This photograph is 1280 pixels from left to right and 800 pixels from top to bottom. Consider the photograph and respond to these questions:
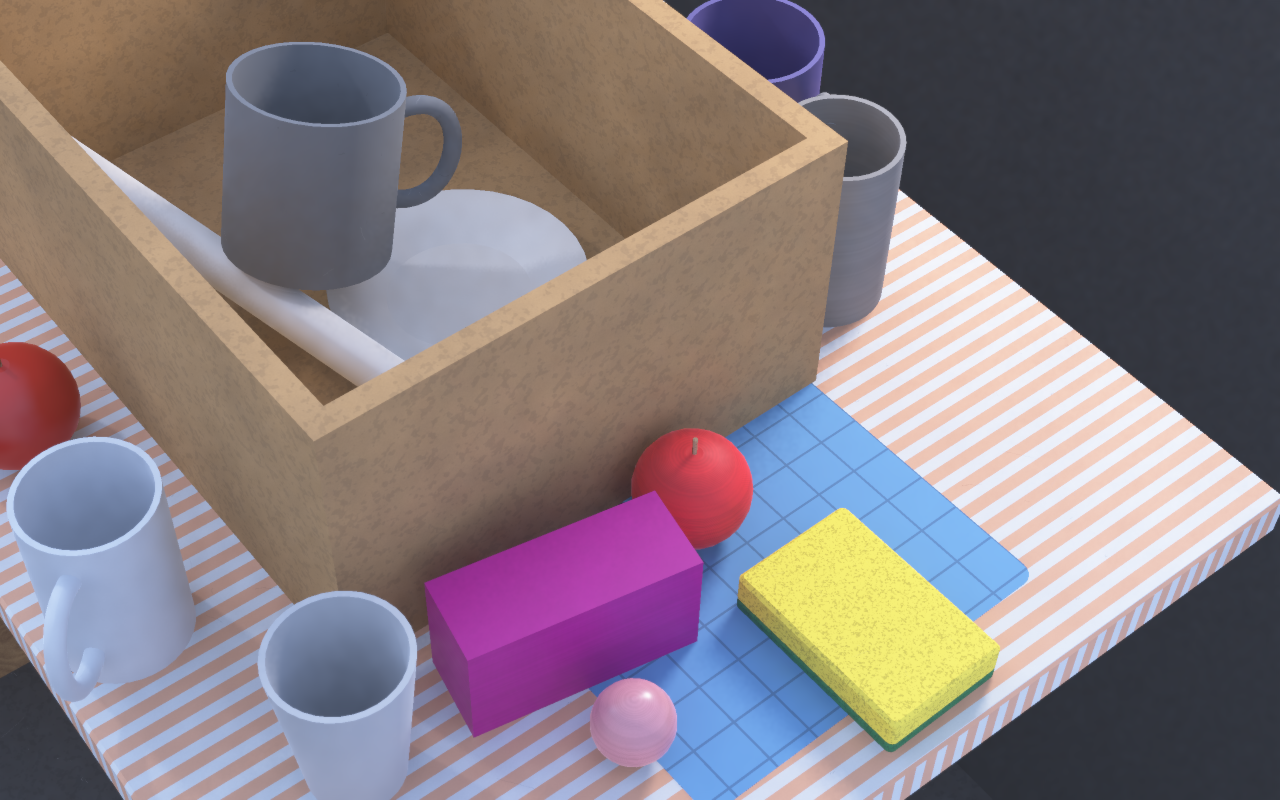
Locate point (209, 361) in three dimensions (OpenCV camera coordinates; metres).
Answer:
(-0.190, -0.017, 0.855)

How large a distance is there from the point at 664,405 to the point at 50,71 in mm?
407

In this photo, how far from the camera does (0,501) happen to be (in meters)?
0.980

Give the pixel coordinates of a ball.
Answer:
(633,722)

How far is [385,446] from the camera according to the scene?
824 mm

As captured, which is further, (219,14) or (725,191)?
(219,14)

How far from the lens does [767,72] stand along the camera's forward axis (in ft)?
3.736

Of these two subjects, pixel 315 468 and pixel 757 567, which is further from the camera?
pixel 757 567

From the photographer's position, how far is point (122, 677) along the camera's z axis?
2.974ft

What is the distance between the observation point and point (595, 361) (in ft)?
2.923

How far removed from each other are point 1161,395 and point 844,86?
0.364 meters

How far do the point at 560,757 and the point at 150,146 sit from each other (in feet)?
1.594

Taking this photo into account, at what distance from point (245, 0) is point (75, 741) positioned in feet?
3.466

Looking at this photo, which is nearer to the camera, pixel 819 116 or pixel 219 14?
pixel 819 116

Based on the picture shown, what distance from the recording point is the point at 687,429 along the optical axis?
0.956 metres

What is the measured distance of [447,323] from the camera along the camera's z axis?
3.473ft

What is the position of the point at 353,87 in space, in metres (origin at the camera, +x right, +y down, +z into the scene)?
(-0.151, -0.165, 1.019)

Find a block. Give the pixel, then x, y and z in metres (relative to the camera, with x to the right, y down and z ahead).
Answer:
[564, 612], at (-0.034, 0.095, 0.864)

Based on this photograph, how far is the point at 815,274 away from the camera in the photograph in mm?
975
